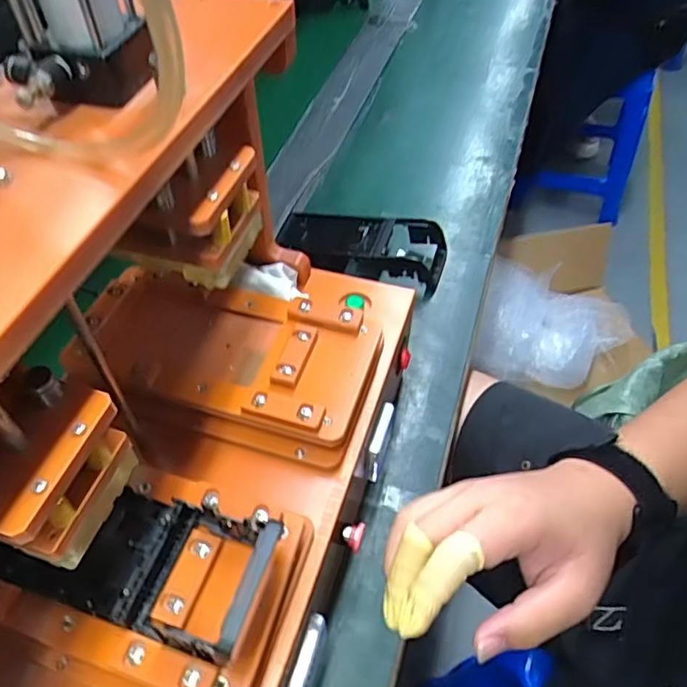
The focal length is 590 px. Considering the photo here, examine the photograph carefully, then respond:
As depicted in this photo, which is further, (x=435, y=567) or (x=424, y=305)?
(x=424, y=305)

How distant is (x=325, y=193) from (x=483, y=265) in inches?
10.25

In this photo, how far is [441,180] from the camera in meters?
0.888

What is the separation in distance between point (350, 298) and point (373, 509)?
19.6 cm

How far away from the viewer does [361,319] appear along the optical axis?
475 mm

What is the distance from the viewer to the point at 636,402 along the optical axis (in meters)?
0.967

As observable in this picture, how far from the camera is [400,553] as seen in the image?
0.311m

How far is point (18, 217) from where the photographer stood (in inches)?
9.81

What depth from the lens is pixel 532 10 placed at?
132.3 cm

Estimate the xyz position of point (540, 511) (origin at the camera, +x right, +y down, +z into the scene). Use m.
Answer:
(0.100, 0.086, 0.300)

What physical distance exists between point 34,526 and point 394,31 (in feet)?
4.179

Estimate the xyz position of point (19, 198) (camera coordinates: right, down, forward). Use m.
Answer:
(-0.144, -0.064, 0.255)

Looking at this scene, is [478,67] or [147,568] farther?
[478,67]

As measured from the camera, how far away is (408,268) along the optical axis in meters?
0.715

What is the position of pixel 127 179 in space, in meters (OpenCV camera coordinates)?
(-0.098, -0.073, 0.264)

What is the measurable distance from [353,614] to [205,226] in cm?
33.9

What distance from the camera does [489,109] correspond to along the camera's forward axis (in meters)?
1.048

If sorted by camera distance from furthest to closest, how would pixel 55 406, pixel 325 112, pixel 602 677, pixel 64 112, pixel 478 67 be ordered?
pixel 478 67 > pixel 325 112 > pixel 602 677 > pixel 64 112 > pixel 55 406

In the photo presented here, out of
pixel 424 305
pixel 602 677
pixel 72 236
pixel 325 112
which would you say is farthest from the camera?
pixel 325 112

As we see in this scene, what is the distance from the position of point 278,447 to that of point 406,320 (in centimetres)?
18.7

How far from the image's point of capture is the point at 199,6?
39.9 centimetres

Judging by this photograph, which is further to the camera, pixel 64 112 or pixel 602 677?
pixel 602 677

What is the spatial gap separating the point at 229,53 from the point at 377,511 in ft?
1.295
